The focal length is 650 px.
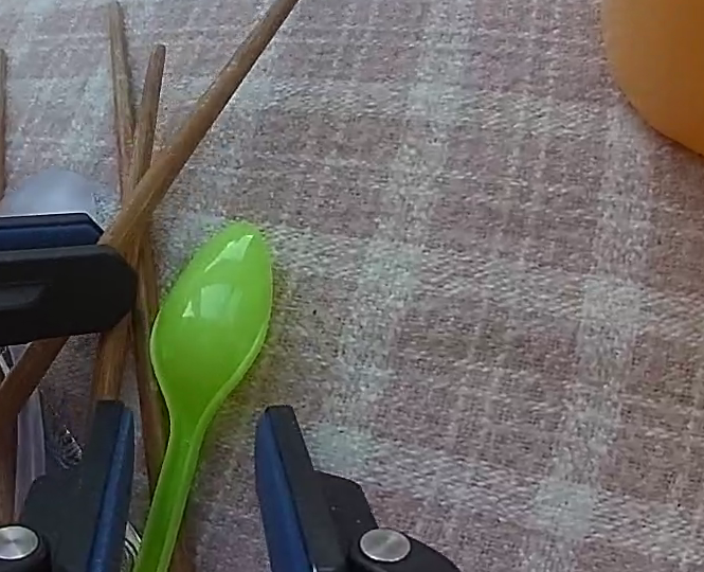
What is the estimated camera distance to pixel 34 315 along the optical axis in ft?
0.361

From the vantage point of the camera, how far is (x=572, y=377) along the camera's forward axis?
0.119 m

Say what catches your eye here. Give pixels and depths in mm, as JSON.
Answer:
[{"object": "green plastic spoon", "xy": [206, 308], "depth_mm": 126}]

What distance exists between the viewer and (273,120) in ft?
0.504

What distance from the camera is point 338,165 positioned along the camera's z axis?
0.146 meters

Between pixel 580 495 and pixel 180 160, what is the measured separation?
0.111 metres

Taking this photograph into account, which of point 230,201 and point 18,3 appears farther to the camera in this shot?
point 18,3

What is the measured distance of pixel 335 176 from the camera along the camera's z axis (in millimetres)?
145

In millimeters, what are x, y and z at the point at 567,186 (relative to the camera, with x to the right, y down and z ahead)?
(46, -20, 131)

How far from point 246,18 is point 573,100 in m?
0.090

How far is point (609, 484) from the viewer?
0.111m

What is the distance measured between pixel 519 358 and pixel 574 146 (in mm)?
47

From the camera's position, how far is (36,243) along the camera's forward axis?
0.408 ft

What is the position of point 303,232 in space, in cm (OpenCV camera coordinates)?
(-1.1, -1.2, 14.2)

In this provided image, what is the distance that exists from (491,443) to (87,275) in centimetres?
8.5

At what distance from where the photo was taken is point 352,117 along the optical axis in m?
0.149

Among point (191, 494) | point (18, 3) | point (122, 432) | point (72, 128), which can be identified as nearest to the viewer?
point (122, 432)

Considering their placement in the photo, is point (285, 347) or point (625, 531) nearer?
point (625, 531)
